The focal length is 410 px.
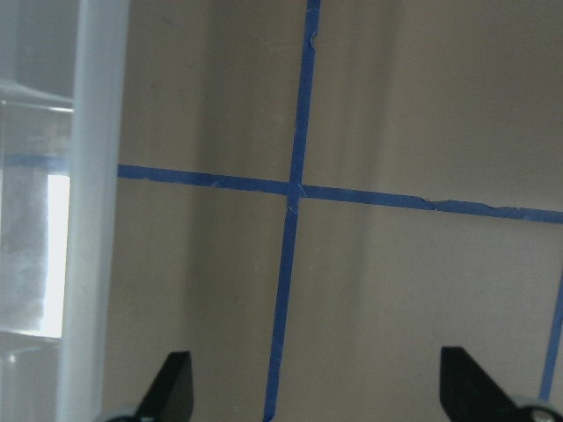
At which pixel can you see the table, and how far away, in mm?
(396, 291), 338 mm

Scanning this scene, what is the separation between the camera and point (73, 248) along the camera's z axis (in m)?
0.318

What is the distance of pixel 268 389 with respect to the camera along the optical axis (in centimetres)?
34.2

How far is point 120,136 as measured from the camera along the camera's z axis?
12.20 inches

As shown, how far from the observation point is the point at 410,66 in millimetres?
315

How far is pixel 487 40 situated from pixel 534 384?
0.294 metres

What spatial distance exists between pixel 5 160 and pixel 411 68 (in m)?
0.316

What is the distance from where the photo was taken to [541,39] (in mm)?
318

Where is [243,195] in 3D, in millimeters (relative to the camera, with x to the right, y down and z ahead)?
(-31, -12, 321)

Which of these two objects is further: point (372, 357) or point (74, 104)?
point (372, 357)

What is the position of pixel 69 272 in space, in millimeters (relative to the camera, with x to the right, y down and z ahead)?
(-167, 48, 320)

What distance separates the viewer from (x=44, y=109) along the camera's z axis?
0.997ft

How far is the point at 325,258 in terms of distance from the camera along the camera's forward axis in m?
0.331

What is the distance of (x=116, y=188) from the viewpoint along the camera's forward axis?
1.032ft

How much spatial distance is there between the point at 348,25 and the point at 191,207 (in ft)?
0.604

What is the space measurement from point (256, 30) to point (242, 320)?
0.743ft

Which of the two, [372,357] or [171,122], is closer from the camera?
[171,122]
